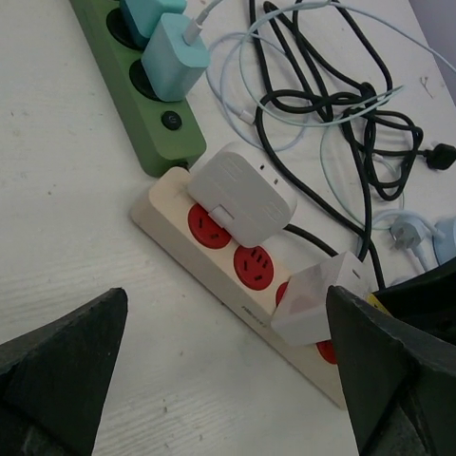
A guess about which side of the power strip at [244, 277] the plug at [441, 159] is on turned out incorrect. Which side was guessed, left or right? left
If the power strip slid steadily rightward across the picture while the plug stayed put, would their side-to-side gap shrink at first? yes
